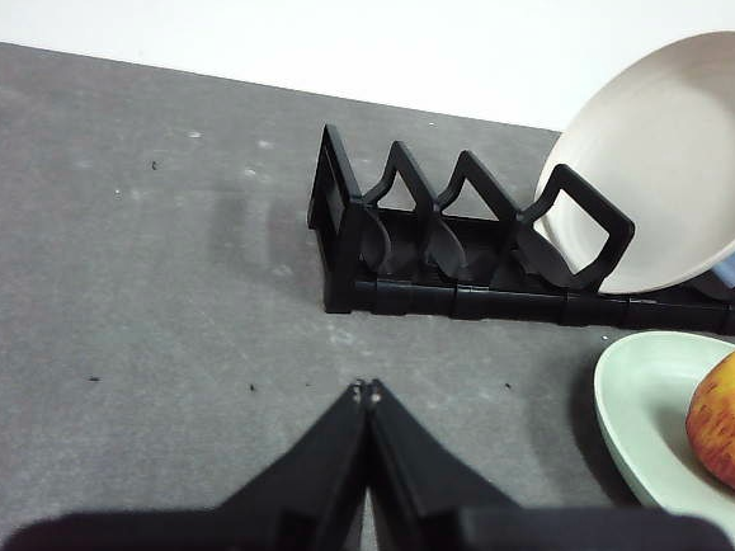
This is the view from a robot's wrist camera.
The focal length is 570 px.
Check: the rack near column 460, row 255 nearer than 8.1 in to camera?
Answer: no
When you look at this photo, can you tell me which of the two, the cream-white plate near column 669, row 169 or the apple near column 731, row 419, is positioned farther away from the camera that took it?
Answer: The cream-white plate lies farther out.
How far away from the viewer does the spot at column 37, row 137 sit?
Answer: Estimated at 46.4 cm.
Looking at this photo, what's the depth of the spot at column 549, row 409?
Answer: I'd estimate 32.4 cm.
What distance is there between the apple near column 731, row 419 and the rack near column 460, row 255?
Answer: They're about 18.2 cm apart.
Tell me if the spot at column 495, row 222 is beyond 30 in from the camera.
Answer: no
